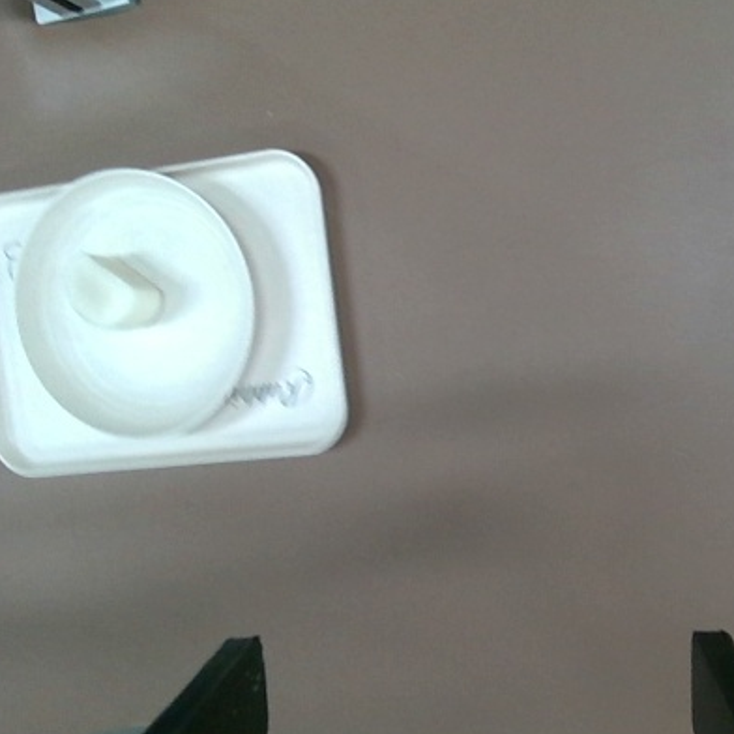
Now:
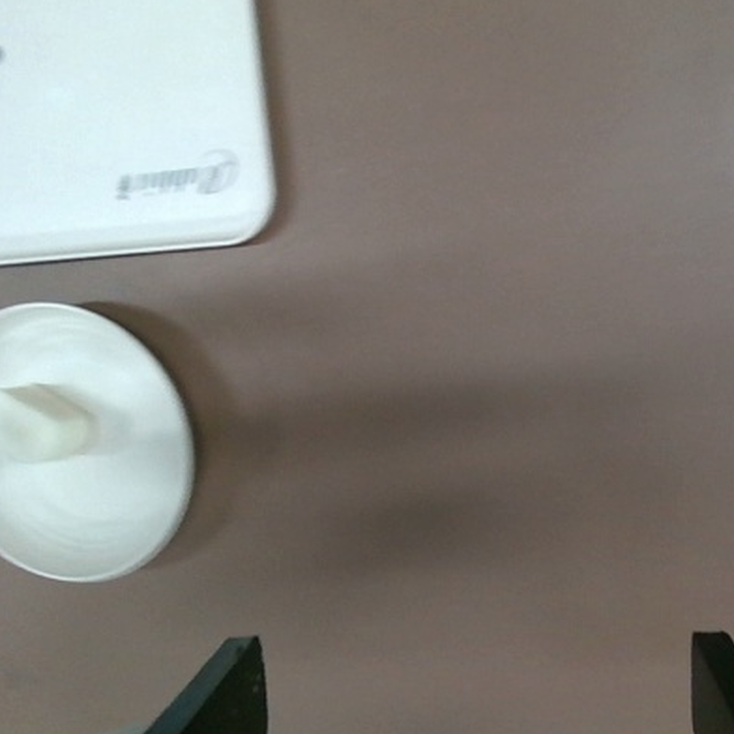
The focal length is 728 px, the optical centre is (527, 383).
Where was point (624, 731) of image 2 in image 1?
out of view
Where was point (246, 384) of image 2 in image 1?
[321, 569]
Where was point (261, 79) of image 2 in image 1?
[333, 309]
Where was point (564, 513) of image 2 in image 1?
[612, 686]
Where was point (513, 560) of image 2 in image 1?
[567, 727]
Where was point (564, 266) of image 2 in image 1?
[605, 469]
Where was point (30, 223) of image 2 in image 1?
[132, 430]
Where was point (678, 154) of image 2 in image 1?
[704, 372]
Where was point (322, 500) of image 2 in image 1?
[391, 672]
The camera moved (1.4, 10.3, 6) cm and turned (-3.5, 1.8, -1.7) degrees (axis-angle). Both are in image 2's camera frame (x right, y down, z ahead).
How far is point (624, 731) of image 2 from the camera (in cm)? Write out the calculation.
Match in image 1: out of view, so can't triangulate
Estimated depth ≈ 49.4 cm
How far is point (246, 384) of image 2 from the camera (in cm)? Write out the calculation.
Match in image 1: (321, 569)
Lens distortion: small
With the camera's turn undone = (321, 569) rotated by (3.5, -1.8, 1.7) degrees = (294, 517)
Disparity in y = 517 - 384 = 133 px
Pixels from centre = 517 - 383 = 134 px
Depth = (focal length × move down - pixels from centre × move ahead) / disparity = (728 × 10.3 - 134 × 6) / 133 = (7498.4 - 804) / 133 = 6694.4 / 133 = 50.3 cm
